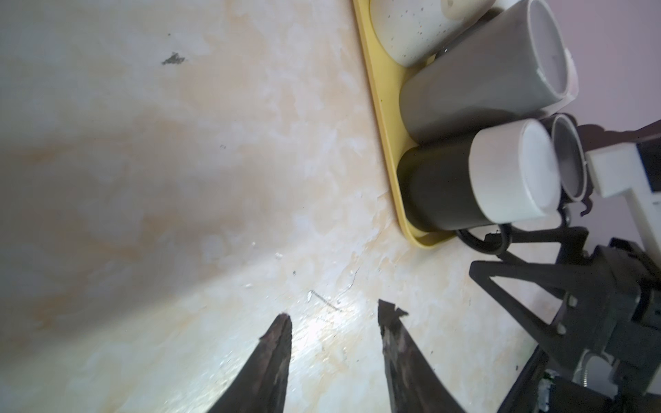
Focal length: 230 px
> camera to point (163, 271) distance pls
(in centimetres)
about 13.6 centimetres
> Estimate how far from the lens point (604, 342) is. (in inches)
about 5.6 inches
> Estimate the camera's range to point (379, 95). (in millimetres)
about 237 millimetres
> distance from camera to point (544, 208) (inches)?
about 6.4 inches
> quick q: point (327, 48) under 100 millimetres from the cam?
nope
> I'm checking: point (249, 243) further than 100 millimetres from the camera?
yep
